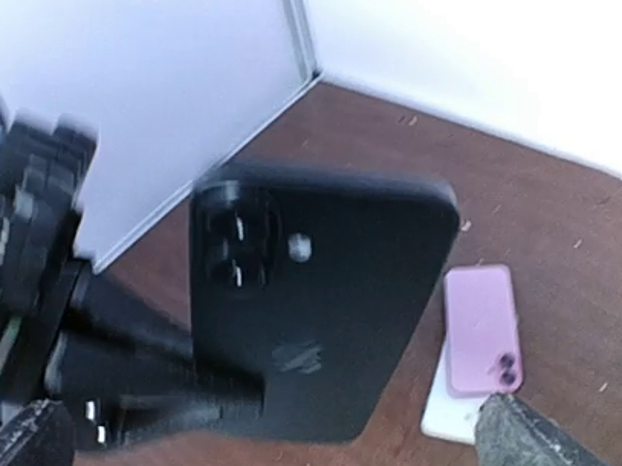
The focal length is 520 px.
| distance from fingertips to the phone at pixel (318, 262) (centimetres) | 5.6 |
